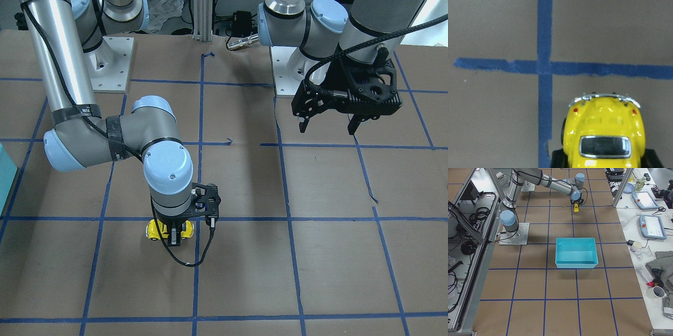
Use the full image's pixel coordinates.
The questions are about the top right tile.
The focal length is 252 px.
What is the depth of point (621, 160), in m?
0.126
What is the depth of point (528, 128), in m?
0.187
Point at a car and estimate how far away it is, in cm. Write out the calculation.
Location: (603, 151)
Edge pixels: (563, 148), (644, 148)
Span in the image = 644 - 563 = 81 px
Real span ≈ 4.5 cm
Distance = focal length · real span / span in the image = 252 · 4.5 / 81 = 14.0 cm
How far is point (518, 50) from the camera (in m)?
0.177
